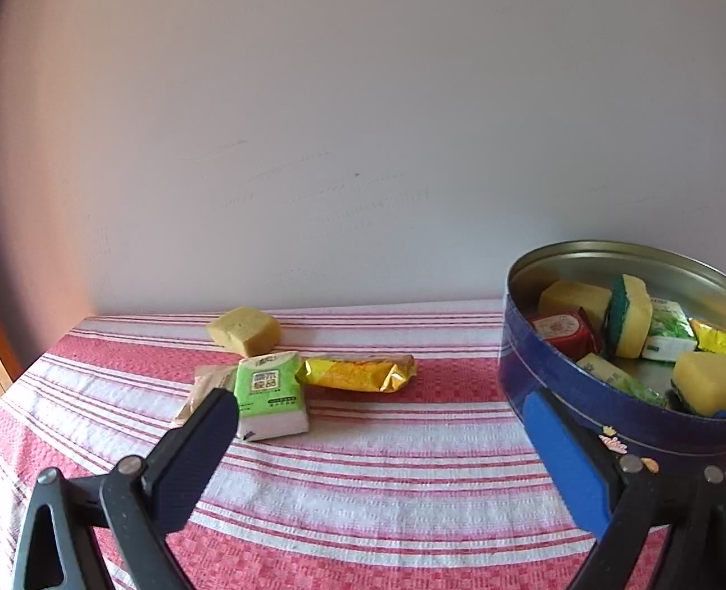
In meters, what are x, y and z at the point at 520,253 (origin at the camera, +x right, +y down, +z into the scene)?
(0.161, -0.043, 0.325)

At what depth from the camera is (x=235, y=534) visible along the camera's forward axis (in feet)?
0.467

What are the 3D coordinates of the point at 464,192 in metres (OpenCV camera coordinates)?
(0.096, -0.098, 0.307)

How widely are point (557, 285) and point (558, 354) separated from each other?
0.165 metres

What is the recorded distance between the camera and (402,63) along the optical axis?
26.0cm

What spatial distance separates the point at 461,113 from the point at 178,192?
0.313 metres

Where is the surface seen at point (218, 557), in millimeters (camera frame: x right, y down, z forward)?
(-77, 136, 128)

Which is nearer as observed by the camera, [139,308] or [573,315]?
[573,315]

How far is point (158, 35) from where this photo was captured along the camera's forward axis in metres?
0.256

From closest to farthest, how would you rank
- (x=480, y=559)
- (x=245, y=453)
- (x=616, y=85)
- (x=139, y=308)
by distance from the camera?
(x=480, y=559) < (x=245, y=453) < (x=616, y=85) < (x=139, y=308)

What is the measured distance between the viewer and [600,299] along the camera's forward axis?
0.257 m

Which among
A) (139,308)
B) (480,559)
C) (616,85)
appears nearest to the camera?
(480,559)

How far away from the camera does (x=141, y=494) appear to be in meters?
0.056

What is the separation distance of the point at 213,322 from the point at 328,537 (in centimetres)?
23.5

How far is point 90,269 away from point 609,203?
0.693 metres

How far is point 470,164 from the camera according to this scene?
295mm

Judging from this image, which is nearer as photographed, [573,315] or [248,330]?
[573,315]

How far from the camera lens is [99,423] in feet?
0.711

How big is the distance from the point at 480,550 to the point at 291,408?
0.442 ft

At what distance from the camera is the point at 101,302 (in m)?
0.426

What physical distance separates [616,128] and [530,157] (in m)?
0.111

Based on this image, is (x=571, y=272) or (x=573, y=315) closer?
(x=573, y=315)

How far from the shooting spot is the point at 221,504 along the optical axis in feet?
0.523
